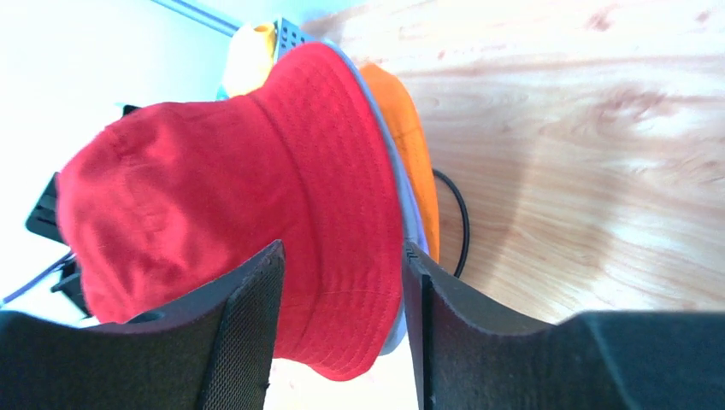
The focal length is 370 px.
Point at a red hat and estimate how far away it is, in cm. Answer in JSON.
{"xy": [204, 179], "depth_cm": 16.8}
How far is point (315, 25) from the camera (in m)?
0.629
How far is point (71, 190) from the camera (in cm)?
17.4
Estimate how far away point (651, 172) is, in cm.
21.9
